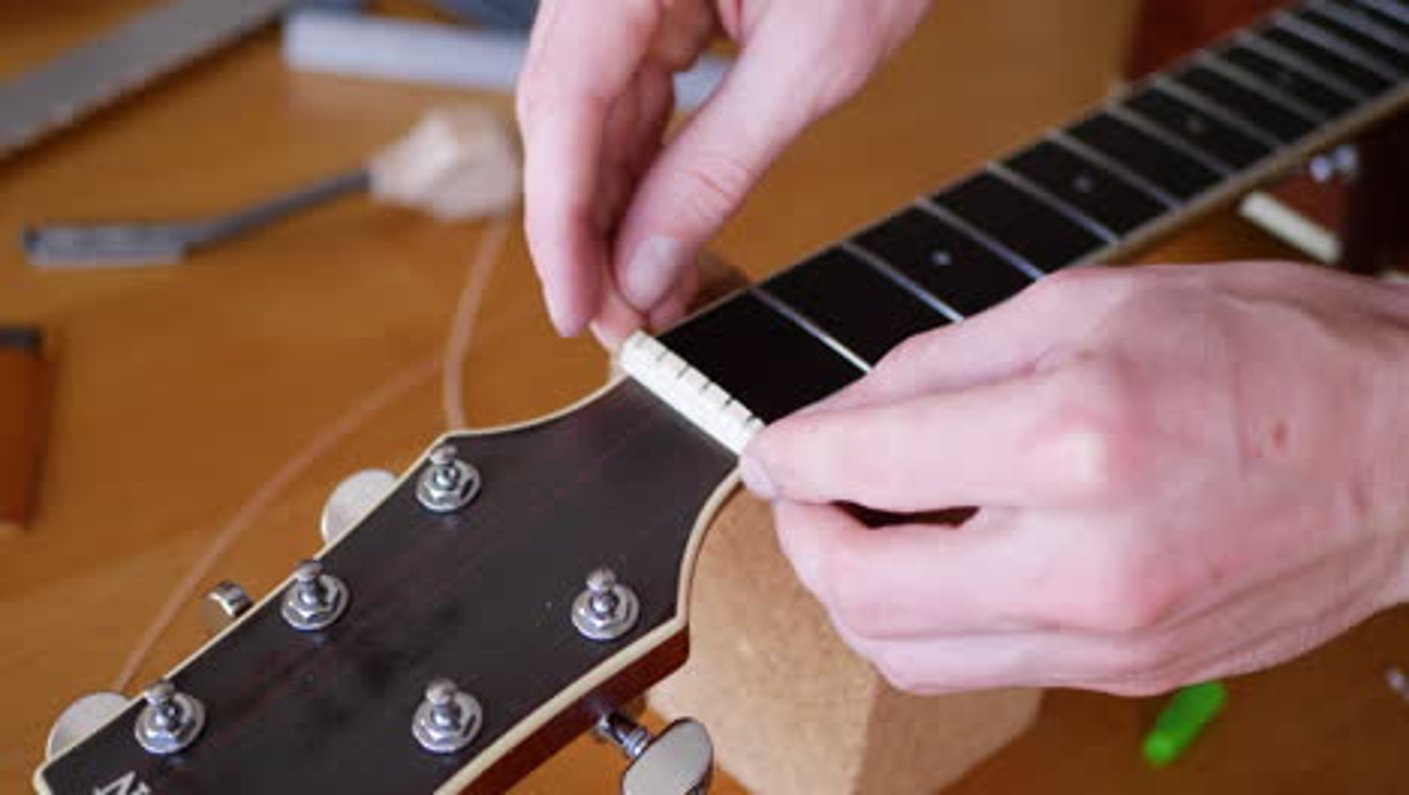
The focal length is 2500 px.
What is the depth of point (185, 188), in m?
0.888
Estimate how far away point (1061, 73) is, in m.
0.963
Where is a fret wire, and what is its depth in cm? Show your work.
Location: (1278, 85)
Endpoints: (1217, 55), (1353, 106)
Span in the image = √((1353 − 1217)² + (106 − 55)²) = 145 px
Real span ≈ 4.9 cm
Depth = focal length × real span ÷ span in the image = 2500 × 4.9 ÷ 145 = 84.5 cm
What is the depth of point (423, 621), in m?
0.625
